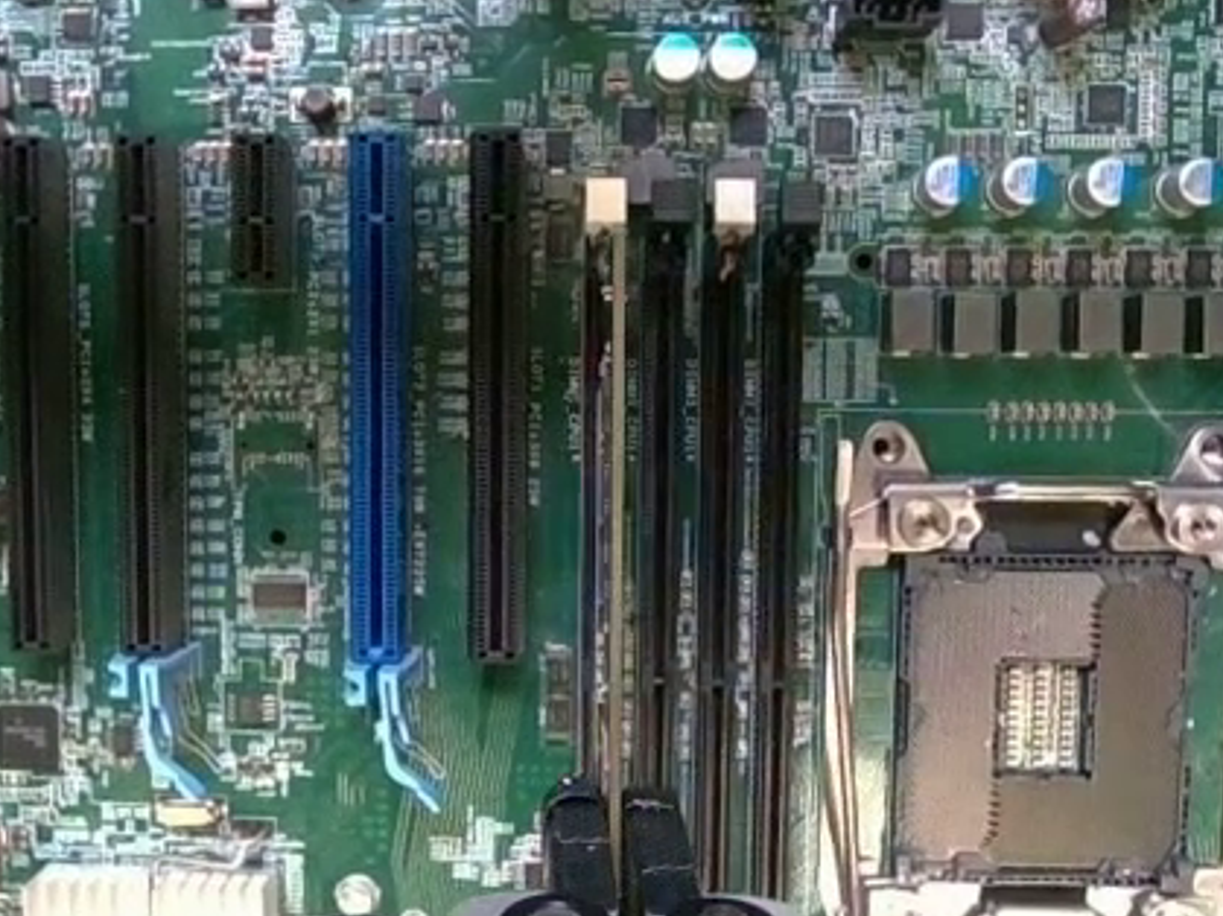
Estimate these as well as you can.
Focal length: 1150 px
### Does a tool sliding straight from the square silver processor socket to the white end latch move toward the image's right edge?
No.

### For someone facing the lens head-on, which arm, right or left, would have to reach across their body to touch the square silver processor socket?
Right.

